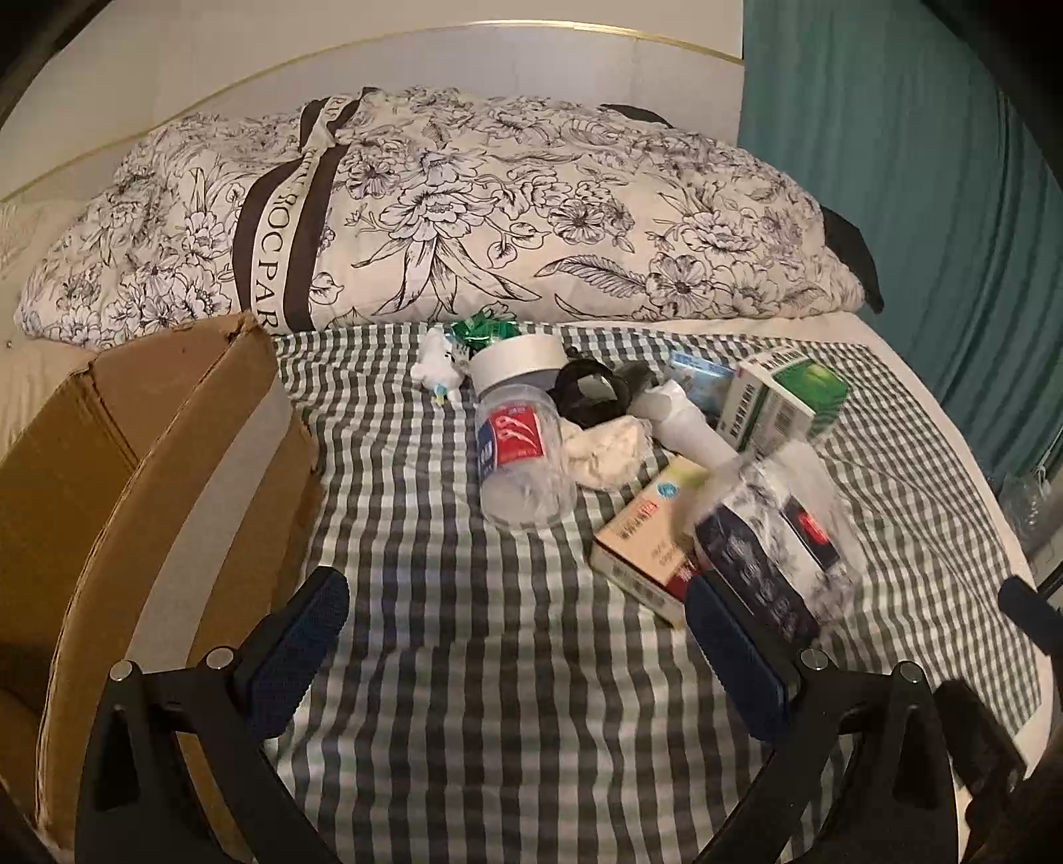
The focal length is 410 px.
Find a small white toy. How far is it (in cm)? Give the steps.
Position in the image: (433, 370)
Opposite edges: (418, 382), (454, 360)
Size in pixels = sqrt((454 - 418)^2 + (382 - 360)^2) = 42 px
Real size: about 3.7 cm
Depth = focal length * real size / size in pixels = 410 * 3.7 / 42 = 36.1 cm
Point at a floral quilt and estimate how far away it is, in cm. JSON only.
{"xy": [415, 205], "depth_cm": 41.3}
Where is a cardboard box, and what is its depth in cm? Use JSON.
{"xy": [644, 550], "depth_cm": 21.7}
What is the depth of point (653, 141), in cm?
51.7
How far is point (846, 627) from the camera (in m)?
0.20
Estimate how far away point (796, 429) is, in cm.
24.7
